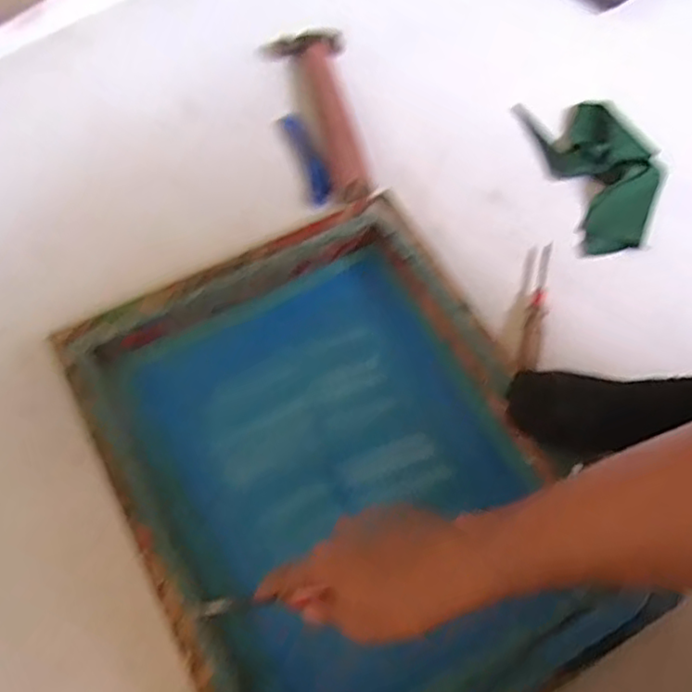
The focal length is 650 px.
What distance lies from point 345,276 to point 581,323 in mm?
240

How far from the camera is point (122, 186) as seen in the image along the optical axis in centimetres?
72.3

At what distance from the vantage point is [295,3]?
2.837ft

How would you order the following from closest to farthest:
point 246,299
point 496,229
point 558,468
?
point 558,468 → point 246,299 → point 496,229

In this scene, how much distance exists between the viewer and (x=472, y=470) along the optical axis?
0.599 meters

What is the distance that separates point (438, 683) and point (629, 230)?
493mm

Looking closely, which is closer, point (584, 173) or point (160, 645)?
point (160, 645)

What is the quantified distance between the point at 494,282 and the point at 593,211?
6.07 inches

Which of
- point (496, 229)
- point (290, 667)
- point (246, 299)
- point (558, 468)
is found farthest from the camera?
point (496, 229)

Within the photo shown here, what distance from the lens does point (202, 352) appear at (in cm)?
60.9

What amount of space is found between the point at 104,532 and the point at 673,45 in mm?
857

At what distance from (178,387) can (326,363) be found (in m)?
0.141

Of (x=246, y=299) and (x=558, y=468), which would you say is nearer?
(x=558, y=468)

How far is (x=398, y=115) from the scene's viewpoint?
0.773 metres

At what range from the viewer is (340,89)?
759 millimetres

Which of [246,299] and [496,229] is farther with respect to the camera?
[496,229]

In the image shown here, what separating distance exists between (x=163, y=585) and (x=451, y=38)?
763 millimetres

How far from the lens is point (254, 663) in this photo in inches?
19.08

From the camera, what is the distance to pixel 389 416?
0.612 metres

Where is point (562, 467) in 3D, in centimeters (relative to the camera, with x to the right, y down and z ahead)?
(19.0, 10.6, 56.8)

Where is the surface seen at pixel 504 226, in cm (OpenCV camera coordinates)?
(17.1, -12.9, 70.1)

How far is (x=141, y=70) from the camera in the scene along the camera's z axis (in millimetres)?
770

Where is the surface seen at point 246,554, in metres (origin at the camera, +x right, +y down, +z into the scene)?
(-0.083, 0.173, 0.537)
